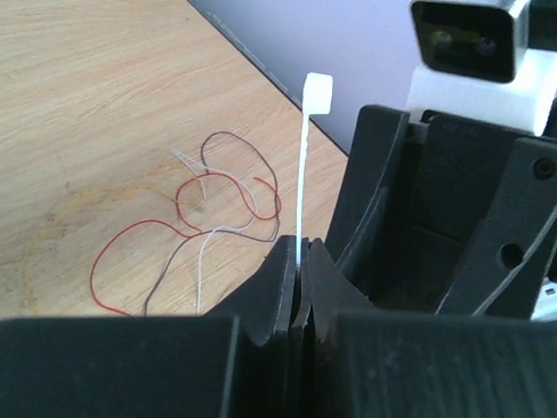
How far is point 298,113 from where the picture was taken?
0.771 m.
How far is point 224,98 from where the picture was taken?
0.698 m.
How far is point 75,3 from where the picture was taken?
0.657 m.
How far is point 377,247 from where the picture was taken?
0.200 m.
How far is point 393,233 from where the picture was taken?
0.202 m.
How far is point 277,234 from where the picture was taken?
0.600 m.
